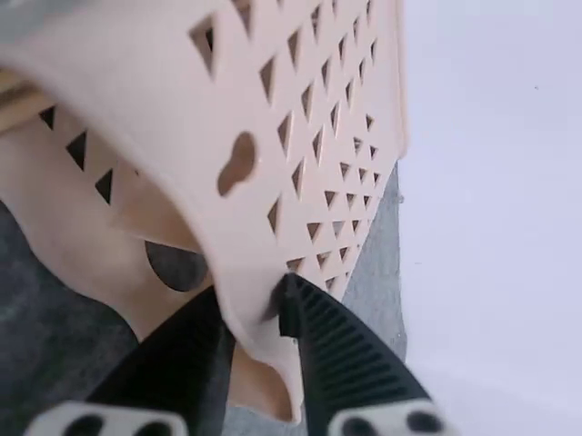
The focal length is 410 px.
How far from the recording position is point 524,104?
1.241ft

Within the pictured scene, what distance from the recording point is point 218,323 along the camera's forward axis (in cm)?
10.8

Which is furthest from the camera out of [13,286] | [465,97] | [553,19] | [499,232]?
[499,232]

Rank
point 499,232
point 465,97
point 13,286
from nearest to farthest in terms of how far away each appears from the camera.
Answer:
point 13,286 → point 465,97 → point 499,232

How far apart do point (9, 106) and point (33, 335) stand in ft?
0.244

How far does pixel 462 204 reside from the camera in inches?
18.01

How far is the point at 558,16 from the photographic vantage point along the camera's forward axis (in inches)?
13.17

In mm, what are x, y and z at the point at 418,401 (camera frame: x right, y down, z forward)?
(23, 35, 80)

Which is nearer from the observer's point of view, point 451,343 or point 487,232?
point 487,232

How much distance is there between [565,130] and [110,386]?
1.376 feet

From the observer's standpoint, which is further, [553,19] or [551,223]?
[551,223]

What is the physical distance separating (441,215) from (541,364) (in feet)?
0.798

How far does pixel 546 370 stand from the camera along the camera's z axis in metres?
0.525

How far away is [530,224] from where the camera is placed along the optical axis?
0.435 metres

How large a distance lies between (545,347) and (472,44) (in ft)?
1.230

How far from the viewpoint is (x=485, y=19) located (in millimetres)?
359

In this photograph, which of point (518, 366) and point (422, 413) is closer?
point (422, 413)

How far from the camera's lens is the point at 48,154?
12.3cm

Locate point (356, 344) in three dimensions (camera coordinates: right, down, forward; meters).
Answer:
(0.014, 0.030, 0.099)

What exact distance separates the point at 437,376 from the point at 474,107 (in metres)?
0.419

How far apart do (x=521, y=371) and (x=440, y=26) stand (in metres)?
0.445

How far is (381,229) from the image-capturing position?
44.7 centimetres

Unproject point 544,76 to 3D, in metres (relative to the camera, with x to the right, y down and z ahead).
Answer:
(0.214, -0.124, 0.360)
